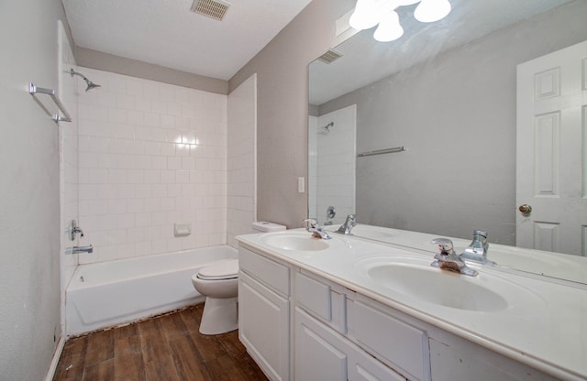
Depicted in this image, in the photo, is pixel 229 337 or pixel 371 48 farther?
pixel 229 337

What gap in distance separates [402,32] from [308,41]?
2.50 ft

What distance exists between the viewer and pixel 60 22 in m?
1.71

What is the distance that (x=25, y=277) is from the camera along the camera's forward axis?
1.07 m

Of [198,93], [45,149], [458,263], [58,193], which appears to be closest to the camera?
[458,263]

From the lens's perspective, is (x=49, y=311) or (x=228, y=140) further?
(x=228, y=140)

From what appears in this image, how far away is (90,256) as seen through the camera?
2.33 m

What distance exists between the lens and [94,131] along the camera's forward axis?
92.3 inches

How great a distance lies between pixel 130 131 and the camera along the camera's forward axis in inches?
98.7

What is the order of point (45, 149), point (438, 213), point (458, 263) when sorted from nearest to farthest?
point (458, 263)
point (438, 213)
point (45, 149)

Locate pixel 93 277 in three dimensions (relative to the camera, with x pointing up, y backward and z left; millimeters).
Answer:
(-789, -2250, 1806)

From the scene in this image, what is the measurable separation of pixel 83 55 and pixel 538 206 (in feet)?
11.1

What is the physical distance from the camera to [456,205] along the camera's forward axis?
104 centimetres

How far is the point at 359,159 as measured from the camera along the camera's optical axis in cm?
148

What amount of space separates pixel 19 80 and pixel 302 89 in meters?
1.48

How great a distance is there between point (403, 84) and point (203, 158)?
7.56ft

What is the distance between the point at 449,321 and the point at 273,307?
2.72 feet

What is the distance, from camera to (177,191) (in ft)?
9.04

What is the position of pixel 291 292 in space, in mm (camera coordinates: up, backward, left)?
(-448, -1094, 10)

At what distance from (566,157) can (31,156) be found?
82.6 inches

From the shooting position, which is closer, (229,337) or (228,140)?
(229,337)

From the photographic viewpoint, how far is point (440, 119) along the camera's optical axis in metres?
1.09

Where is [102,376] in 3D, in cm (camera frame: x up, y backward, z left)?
(-108, -145, 111)
